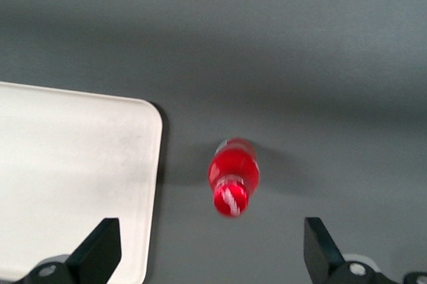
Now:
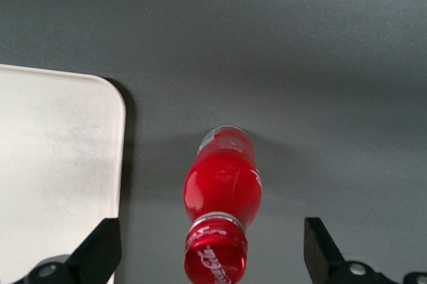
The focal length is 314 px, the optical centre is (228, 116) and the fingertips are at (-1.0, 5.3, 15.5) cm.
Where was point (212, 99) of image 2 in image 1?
[225, 118]
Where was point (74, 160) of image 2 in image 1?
[122, 162]
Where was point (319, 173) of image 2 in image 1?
[306, 174]
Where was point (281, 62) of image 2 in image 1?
[276, 91]
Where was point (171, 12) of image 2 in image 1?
[196, 55]
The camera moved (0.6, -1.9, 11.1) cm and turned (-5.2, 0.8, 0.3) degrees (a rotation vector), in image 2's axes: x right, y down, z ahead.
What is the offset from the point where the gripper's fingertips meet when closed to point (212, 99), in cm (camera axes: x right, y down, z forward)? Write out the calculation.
In image 1: (225, 118)
Lens distortion: small, but the shift is too small to rely on once the turn is undone
Estimated depth ≈ 30.3 cm
Right of the camera = (x - centre x) × depth / focal length = (212 - 228) × 30.3 / 314 = -1.5 cm
Down from the camera = (y - centre y) × depth / focal length = (99 - 116) × 30.3 / 314 = -1.6 cm
Offset = (right, down, depth) - fingertips = (-1.5, -1.6, 30.3) - (-1.0, 5.3, 15.5) = (-0.5, -6.9, 14.8) cm
Between the fingers? no
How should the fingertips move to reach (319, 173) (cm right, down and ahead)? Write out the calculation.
In image 1: (306, 174)
Lens distortion: small
With the camera's turn undone = (306, 174) rotated by (5.2, -0.8, -0.3) degrees = (301, 144)
Disparity in y = 144 - 173 = -29 px
Pixels from centre = 144 - 116 = 28 px
Depth = (focal length × move down - pixels from centre × move ahead) / disparity = (314 × (-1.9) - 28 × 11.1) / (-29) = (-596.6 - 310.8) / (-29) = -907.4 / (-29) = 31.3 cm
Right of the camera = (x - centre x) × depth / focal length = (319 - 228) × 31.3 / 314 = 9.1 cm
Down from the camera = (y - centre y) × depth / focal length = (173 - 116) × 31.3 / 314 = 5.7 cm
Offset = (right, down, depth) - fingertips = (9.1, 5.7, 31.3) - (-1.0, 5.3, 15.5) = (10.1, 0.4, 15.8) cm
Between the fingers? no
